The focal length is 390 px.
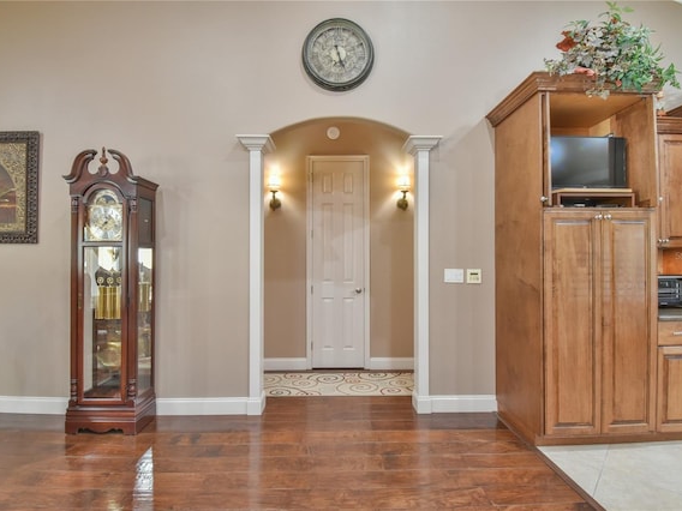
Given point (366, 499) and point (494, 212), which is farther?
point (494, 212)

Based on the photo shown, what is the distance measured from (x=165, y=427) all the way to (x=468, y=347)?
2595 millimetres

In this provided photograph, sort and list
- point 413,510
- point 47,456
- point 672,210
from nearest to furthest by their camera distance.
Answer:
point 413,510 → point 47,456 → point 672,210

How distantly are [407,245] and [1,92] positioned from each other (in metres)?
4.25

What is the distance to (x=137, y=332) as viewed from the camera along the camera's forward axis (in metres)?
3.01

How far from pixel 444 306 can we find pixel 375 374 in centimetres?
154

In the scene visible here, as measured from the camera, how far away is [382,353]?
476cm

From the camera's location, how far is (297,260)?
15.7ft

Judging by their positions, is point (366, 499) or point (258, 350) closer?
point (366, 499)

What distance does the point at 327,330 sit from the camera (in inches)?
189

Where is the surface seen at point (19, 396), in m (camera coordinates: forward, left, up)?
(3.29, 2.77, -1.22)

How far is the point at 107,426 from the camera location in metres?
2.90

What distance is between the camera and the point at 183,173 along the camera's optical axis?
3307 mm

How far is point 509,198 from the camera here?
3120 millimetres

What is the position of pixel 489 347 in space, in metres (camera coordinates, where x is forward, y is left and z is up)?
(3.41, -1.29, -0.80)

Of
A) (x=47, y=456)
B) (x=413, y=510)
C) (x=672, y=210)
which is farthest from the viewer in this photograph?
(x=672, y=210)

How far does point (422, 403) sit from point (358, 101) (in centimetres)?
267

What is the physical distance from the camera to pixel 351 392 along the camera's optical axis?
386 centimetres

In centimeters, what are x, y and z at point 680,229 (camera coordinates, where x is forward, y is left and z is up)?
(322, -276, 21)

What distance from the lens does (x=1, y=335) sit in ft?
10.8

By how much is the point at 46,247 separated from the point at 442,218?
3439 millimetres

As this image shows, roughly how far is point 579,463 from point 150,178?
3.82 m

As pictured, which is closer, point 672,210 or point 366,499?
point 366,499
